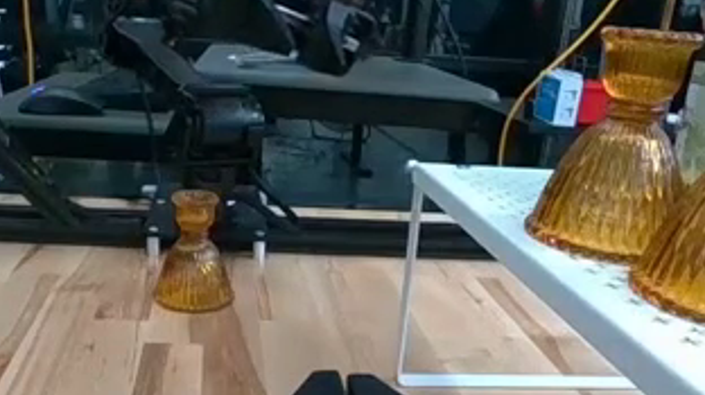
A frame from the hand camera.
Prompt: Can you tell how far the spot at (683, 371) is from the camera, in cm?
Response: Depth: 21.1 cm.

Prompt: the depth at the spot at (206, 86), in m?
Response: It's about 0.714 m away.

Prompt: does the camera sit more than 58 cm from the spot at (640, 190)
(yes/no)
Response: No

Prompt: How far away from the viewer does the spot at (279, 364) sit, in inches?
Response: That's 20.3 in.

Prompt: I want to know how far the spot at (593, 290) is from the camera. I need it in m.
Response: About 0.270 m from the camera.

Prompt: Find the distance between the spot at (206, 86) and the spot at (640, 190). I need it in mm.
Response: Straight line: 487 mm.

